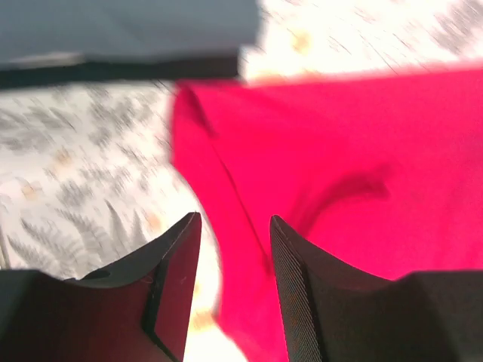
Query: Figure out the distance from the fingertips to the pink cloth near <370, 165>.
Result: Around 22.4 cm.
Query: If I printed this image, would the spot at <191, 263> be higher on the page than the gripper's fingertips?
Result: No.
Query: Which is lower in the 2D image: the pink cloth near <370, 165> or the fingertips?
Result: The fingertips.
